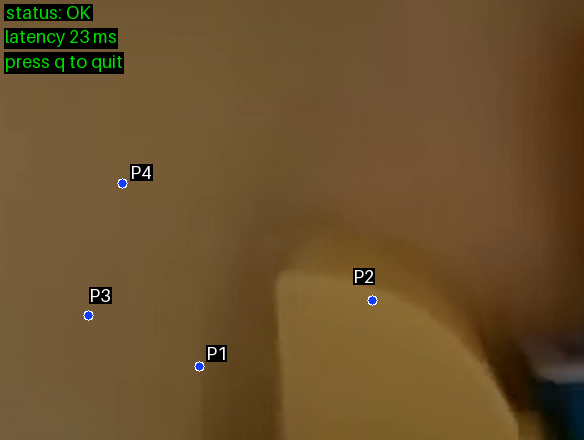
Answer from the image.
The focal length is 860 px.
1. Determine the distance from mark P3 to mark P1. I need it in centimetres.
1.4 cm
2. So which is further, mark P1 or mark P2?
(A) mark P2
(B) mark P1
B
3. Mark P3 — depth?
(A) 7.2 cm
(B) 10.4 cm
B
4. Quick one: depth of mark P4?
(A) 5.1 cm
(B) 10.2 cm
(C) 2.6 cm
B
